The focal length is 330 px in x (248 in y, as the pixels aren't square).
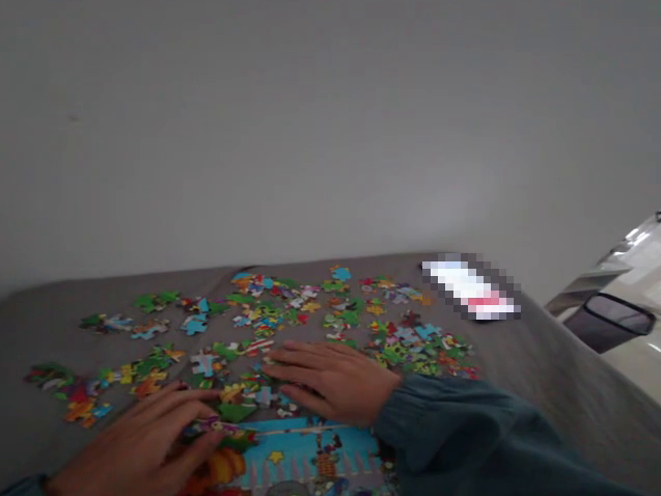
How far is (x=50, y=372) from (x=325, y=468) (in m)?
0.279

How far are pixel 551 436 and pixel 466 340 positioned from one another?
0.157m

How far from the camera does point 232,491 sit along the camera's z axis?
0.214 metres

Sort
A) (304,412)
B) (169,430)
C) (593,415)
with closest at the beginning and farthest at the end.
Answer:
(169,430), (304,412), (593,415)

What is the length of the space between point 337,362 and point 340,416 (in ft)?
0.206

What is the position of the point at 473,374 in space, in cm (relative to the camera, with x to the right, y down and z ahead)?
(16.6, 19.3, 35.6)

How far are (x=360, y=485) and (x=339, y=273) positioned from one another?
0.337m

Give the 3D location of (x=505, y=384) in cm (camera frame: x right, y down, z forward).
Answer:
(19.8, 20.5, 34.7)

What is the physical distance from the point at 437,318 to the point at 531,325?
0.440 ft

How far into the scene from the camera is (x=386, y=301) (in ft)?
1.493

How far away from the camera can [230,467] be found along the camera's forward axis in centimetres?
23.0

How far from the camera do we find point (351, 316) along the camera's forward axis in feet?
1.368

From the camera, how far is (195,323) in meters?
0.369

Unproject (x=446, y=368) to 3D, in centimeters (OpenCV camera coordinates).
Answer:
(13.5, 18.4, 35.9)

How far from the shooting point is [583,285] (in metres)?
1.276

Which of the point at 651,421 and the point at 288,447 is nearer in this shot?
the point at 288,447

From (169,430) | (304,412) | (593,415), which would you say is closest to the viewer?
(169,430)

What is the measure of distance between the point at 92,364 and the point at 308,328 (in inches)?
8.91

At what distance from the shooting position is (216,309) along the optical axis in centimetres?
39.5

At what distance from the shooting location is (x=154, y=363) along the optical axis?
31.1 centimetres

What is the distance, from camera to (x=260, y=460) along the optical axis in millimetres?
238

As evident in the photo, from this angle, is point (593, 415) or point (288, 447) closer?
point (288, 447)

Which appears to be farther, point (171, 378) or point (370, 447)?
point (171, 378)
